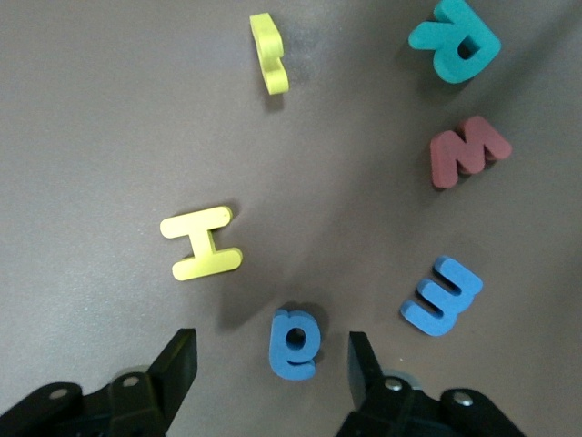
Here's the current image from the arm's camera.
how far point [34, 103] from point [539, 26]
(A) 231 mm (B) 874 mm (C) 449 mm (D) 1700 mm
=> (A) 231 mm
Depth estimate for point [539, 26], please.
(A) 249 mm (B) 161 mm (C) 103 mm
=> (B) 161 mm
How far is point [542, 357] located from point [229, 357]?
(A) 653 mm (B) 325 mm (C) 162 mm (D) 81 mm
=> (C) 162 mm
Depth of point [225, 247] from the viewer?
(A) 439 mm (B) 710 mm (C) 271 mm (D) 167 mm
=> (D) 167 mm
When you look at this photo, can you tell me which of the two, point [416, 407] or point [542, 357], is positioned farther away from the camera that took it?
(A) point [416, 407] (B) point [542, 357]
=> (B) point [542, 357]
